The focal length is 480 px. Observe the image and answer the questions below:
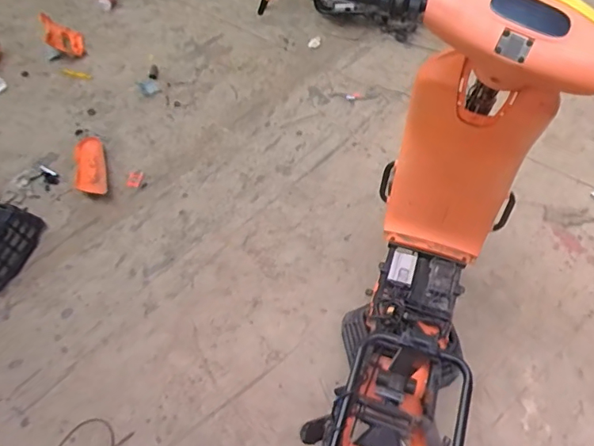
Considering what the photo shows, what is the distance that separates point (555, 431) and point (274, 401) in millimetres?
818

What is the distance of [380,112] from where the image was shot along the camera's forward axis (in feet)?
6.715

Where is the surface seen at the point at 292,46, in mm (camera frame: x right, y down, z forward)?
(-16, -819, 2233)

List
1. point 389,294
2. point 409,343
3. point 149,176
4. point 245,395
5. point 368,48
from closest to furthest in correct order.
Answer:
point 409,343 → point 389,294 → point 245,395 → point 149,176 → point 368,48

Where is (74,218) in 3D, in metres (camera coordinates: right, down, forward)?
(-0.726, -0.016, 1.650)

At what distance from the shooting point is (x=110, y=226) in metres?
1.626

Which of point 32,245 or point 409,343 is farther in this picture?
point 32,245

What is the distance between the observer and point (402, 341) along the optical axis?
2.881 feet

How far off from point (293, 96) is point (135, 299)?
1037mm

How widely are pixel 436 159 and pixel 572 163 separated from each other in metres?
1.196

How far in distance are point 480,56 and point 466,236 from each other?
2.159ft

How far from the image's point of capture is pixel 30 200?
1.655 m

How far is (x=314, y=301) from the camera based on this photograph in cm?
158.2

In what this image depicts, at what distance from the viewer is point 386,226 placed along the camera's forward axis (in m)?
1.353

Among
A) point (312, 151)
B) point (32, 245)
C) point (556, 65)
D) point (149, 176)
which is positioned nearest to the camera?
point (556, 65)

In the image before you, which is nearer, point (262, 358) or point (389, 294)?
point (389, 294)

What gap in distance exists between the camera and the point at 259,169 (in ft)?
6.040

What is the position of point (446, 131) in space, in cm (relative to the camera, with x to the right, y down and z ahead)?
(31.3, -19.2, 98.1)

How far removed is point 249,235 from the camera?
5.525ft

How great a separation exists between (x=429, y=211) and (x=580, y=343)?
74.0 centimetres

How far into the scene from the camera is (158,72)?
199.8 cm

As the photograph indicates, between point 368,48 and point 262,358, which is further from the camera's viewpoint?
point 368,48

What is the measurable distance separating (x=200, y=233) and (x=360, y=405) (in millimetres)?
825
